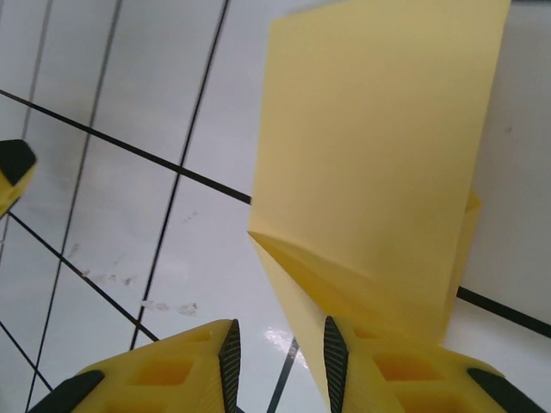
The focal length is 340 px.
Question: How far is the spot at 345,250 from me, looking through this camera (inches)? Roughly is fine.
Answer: ~5 in

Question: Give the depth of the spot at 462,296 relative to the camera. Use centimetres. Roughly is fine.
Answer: ~12 cm

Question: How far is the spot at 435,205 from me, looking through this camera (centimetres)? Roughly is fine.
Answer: ~12 cm

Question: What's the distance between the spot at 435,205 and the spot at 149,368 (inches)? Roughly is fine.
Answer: ~4 in

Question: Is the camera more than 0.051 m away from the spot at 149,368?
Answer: yep

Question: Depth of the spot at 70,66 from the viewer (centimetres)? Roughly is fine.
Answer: ~26 cm

